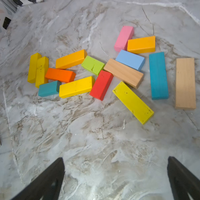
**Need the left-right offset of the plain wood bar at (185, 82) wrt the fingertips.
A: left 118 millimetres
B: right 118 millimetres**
B

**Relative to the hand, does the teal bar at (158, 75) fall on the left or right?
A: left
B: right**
B

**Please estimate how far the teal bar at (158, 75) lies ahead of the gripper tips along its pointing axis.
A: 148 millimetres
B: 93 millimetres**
A

